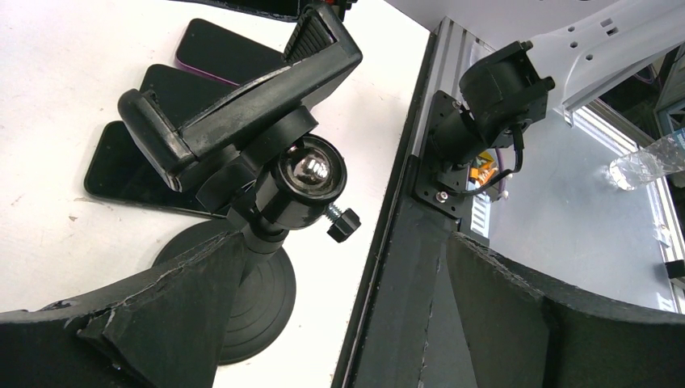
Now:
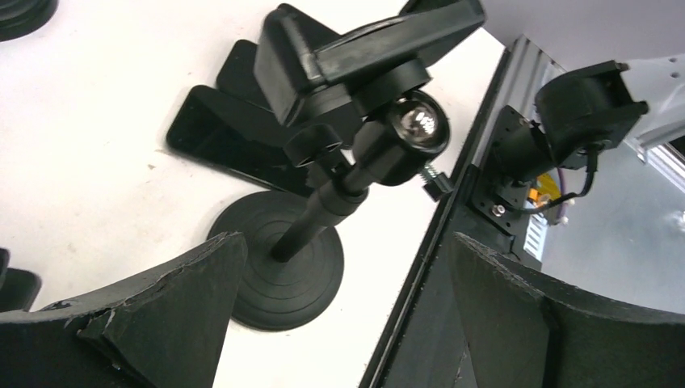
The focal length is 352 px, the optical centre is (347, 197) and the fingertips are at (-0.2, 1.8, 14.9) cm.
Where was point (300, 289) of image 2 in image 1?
[253, 316]
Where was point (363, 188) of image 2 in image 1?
[281, 228]
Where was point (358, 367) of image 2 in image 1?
[325, 378]
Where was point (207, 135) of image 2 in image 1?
[130, 174]
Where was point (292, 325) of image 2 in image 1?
[251, 353]
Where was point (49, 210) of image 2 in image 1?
out of view
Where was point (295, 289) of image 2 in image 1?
[248, 317]
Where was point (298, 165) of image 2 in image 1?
[215, 210]
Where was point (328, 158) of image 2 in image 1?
[244, 200]
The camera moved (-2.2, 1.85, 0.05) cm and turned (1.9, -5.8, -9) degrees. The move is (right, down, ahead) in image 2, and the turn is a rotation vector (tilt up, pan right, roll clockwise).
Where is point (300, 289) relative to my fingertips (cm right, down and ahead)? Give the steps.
In image 1: (253, 316)
Lens distortion: small
With the camera's turn undone = (253, 316) rotated by (-1.9, 5.8, 9) degrees = (271, 313)
Shift in x = 271 − 300 = -29 px
Pixels from centre = 271 − 347 = -76 px
Depth = (focal length × move right − pixels from centre × move ahead) ÷ shift = (352 × (-2.2) − (-76) × 0.05) ÷ (-29) = (-774.4 − (-3.8)) ÷ (-29) = -770.6 ÷ (-29) = 26.6 cm
Right of the camera = (x − centre x) × depth ÷ focal length = (300 − 347) × 26.6 ÷ 352 = -3.6 cm
Down from the camera = (y − centre y) × depth ÷ focal length = (289 − 197) × 26.6 ÷ 352 = 7.0 cm
Offset = (right, down, depth) − fingertips = (-3.6, 7.0, 26.6) − (-0.2, 1.8, 14.9) = (-3.4, 5.2, 11.7) cm
Between the fingers? no
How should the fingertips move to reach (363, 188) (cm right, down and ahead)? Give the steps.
In image 1: (281, 228)
Lens distortion: small
With the camera's turn undone = (281, 228) rotated by (-1.9, 5.8, 9) degrees = (312, 231)
Shift in x = 312 − 363 = -51 px
Pixels from centre = 312 − 347 = -35 px
Depth = (focal length × move right − pixels from centre × move ahead) ÷ shift = (352 × (-2.2) − (-35) × 0.05) ÷ (-51) = (-774.4 − (-1.75)) ÷ (-51) = -772.65 ÷ (-51) = 15.2 cm
Right of the camera = (x − centre x) × depth ÷ focal length = (363 − 347) × 15.2 ÷ 352 = 0.7 cm
Down from the camera = (y − centre y) × depth ÷ focal length = (188 − 197) × 15.2 ÷ 352 = -0.4 cm
Offset = (right, down, depth) − fingertips = (0.7, -0.4, 15.2) − (-0.2, 1.8, 14.9) = (0.9, -2.2, 0.3) cm
Between the fingers? no
